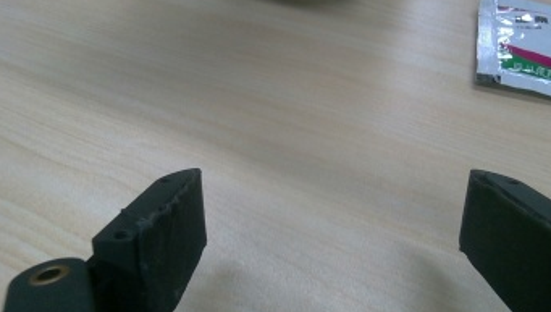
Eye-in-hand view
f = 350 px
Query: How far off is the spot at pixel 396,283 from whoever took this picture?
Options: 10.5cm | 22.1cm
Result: 10.5cm
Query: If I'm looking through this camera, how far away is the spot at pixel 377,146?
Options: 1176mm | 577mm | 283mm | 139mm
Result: 139mm
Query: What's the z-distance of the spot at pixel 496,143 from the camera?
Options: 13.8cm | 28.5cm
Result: 13.8cm
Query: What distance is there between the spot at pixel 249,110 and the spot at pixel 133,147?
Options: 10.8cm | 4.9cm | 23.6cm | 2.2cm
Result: 4.9cm
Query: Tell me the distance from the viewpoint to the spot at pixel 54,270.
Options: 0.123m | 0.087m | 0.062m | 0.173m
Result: 0.062m
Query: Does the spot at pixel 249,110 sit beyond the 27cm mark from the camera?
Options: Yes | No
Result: No
